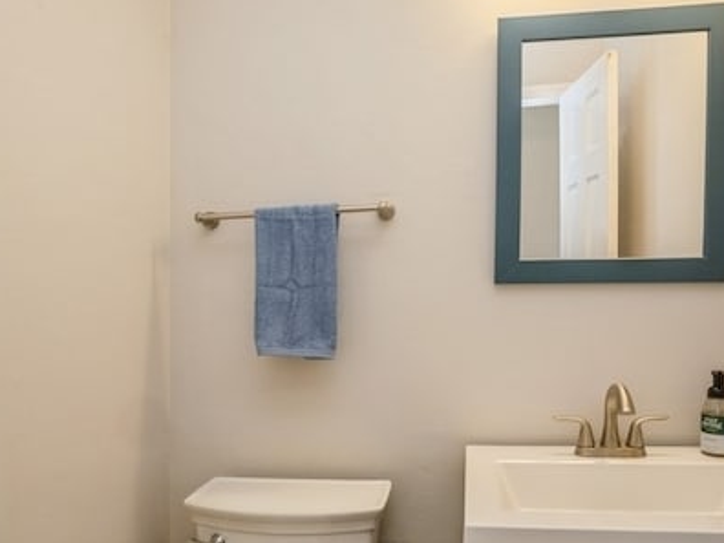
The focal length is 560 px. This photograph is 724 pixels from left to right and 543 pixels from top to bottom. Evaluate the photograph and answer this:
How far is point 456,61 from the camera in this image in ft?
4.65

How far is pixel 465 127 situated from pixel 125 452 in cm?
114

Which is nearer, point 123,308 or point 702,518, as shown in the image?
point 702,518

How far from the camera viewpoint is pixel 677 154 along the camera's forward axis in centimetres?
134

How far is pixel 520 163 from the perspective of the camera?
4.50 feet

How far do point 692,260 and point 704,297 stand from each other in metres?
0.09

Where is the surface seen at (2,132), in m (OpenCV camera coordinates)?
(-0.62, -0.24, 0.98)

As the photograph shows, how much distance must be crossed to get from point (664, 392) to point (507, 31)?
0.95 m

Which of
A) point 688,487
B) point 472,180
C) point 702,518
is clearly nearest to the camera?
point 702,518

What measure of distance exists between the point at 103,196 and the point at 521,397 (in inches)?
42.8

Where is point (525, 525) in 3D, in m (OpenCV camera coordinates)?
(0.25, 0.39, 0.84)

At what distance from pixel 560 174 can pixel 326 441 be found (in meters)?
0.89

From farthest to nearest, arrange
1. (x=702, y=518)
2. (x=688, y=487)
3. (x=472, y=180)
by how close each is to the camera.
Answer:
(x=472, y=180)
(x=688, y=487)
(x=702, y=518)

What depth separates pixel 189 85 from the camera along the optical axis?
5.00 feet

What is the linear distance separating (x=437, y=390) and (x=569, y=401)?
32cm

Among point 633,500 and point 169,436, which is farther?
point 169,436

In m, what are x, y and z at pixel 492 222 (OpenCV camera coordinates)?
(0.32, -0.12, 1.39)

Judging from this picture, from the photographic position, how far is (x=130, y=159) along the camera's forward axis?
53.3 inches

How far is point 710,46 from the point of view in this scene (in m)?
1.33

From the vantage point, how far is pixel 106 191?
1264mm

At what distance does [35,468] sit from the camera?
1.02m

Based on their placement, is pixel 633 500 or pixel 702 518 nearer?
pixel 702 518

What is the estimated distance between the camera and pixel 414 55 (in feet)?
4.70
